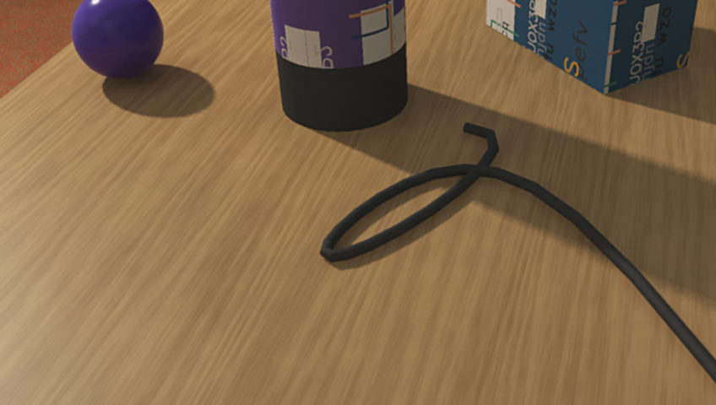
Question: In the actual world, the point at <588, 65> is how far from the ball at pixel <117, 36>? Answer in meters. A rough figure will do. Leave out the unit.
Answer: 0.28

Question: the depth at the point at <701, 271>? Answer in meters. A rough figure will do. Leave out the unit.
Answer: 0.40

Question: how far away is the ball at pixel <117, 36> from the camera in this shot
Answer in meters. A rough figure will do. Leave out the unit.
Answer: 0.55

